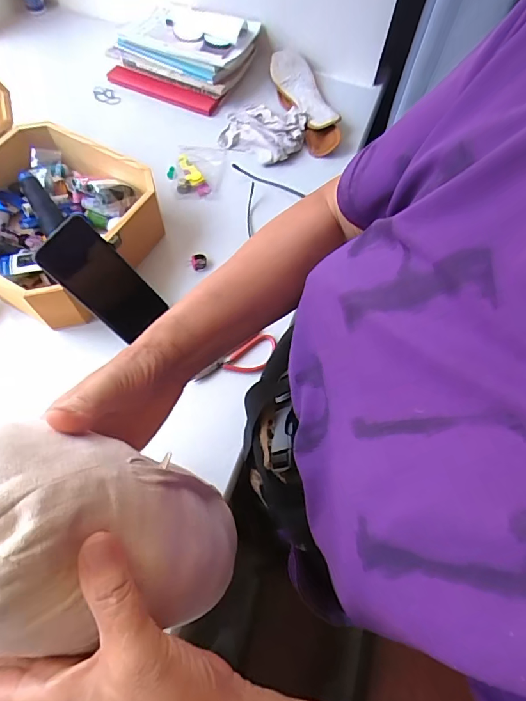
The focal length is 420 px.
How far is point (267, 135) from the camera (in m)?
0.711
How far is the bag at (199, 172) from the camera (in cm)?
69.2
